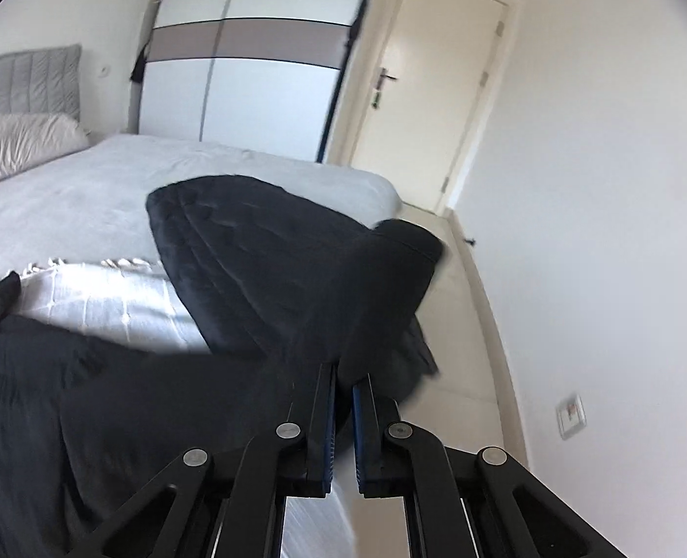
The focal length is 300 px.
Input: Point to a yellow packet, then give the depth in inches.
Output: Not in view.
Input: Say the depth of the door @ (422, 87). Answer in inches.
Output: About 74.4 inches.
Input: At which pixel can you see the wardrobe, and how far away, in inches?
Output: (246, 66), 58.9 inches
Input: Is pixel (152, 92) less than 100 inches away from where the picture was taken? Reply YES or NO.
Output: YES.
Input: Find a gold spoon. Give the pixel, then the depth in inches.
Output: Not in this picture.
